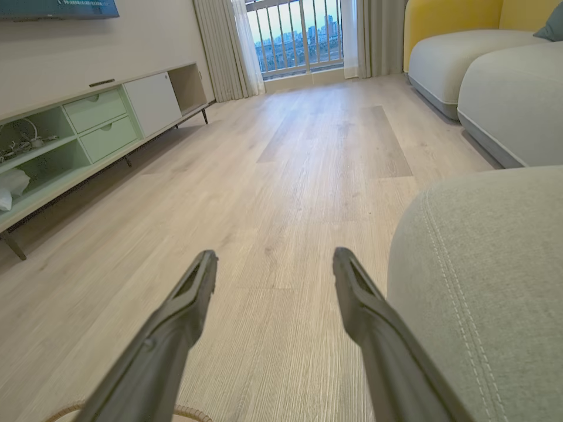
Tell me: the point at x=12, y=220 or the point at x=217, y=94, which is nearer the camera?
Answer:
point at x=12, y=220
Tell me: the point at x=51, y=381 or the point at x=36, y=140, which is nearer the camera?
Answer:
point at x=51, y=381
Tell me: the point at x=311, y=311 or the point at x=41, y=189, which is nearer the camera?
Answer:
point at x=311, y=311
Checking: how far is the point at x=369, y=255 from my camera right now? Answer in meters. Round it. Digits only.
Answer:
0.79
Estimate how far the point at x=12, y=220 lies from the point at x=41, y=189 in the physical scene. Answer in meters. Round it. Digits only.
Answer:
0.26
